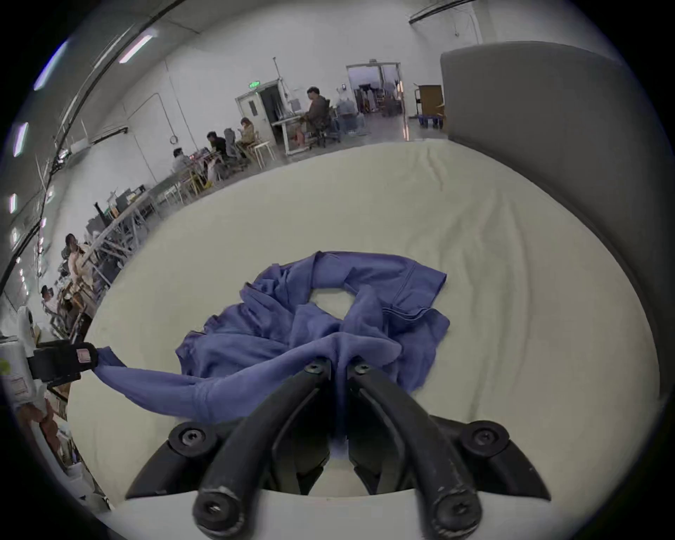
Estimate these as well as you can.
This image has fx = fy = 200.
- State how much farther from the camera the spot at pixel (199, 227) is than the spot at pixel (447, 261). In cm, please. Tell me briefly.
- It's 36.1 centimetres deeper.
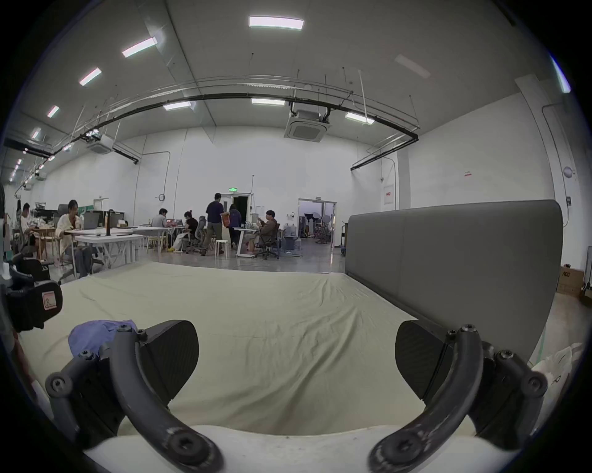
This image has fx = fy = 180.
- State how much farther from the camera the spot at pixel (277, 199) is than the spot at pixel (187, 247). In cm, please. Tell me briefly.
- It's 275.9 centimetres deeper.
